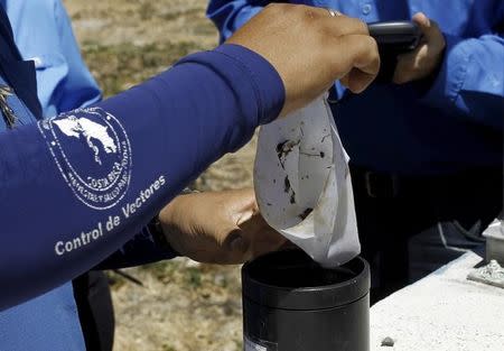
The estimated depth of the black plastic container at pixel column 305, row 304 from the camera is 1.21 m.
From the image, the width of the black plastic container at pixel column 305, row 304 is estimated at 0.11 m.
